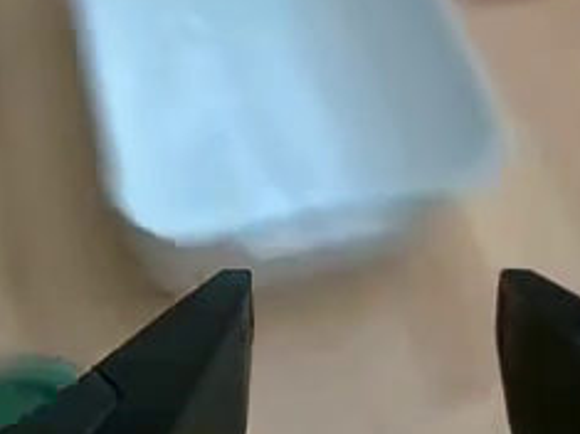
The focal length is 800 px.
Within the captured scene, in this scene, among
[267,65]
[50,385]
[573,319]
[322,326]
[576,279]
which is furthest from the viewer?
[267,65]

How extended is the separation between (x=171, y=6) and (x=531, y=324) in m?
0.33

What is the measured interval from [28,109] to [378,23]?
0.535 feet

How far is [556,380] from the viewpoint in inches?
3.39

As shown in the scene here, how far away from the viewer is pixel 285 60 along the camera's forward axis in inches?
15.01

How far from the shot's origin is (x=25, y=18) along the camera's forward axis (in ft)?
1.23

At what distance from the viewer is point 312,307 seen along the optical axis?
33.2 centimetres

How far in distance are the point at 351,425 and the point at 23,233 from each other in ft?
0.50

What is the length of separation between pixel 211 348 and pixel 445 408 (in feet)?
0.85

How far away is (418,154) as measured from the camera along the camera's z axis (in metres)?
0.35

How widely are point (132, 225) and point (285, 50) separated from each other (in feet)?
0.52

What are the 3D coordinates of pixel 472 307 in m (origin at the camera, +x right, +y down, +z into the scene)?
(0.077, 0.038, 0.341)

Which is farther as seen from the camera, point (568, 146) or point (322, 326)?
point (568, 146)

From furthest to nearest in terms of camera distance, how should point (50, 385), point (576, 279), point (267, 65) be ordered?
1. point (267, 65)
2. point (576, 279)
3. point (50, 385)

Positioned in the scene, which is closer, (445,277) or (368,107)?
(445,277)

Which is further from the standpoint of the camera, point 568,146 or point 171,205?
point 568,146

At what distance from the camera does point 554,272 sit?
1.157 ft

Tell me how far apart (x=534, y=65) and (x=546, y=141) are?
0.04m

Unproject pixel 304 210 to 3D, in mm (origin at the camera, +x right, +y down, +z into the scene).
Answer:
(5, -2, 259)

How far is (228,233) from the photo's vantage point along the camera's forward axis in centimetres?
25.4

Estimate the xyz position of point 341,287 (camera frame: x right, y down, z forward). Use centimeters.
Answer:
(2.2, 2.9, 33.8)

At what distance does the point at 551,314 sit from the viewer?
0.293 ft

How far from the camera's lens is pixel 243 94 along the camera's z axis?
1.216 ft
